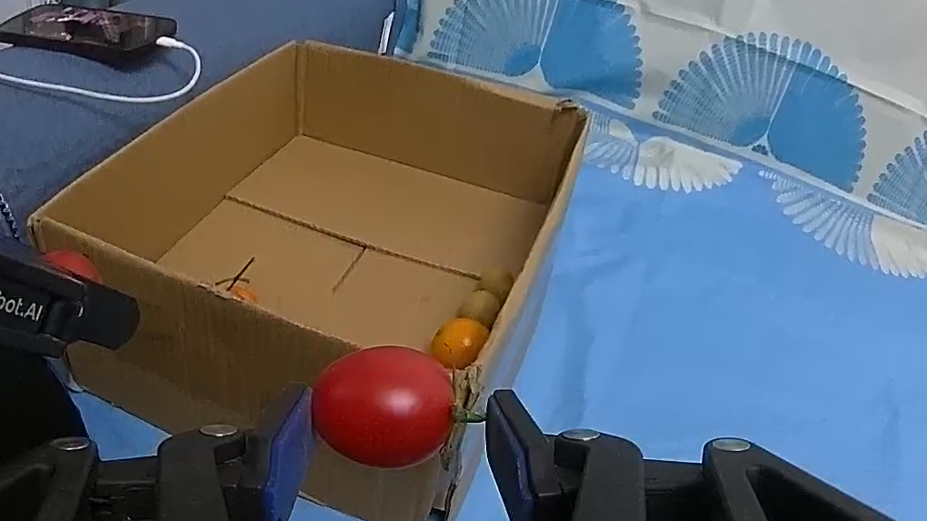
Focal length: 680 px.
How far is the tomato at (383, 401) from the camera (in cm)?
14.6
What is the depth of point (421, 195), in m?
0.610
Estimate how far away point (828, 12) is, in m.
0.655
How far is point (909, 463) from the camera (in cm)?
40.4
